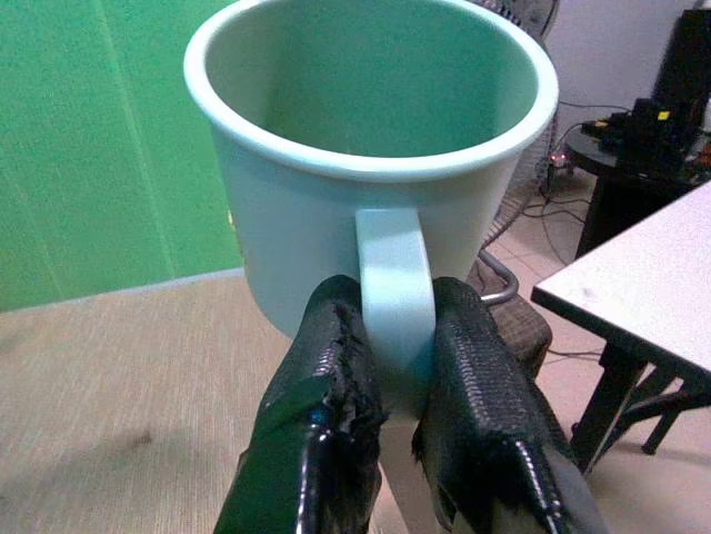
Please tell me the depth of pixel (360, 517) as seen from the camera. Measure in inches. Number only.
Answer:
2.7
Please tell me the depth of the mint-green mug at (368, 145) as seen from the camera. Measure in inches. Number only.
Answer:
6.3
Range to pixel (410, 391) in inches? Number only.
Answer:
3.0
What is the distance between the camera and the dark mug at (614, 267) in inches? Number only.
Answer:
No dark mug visible.
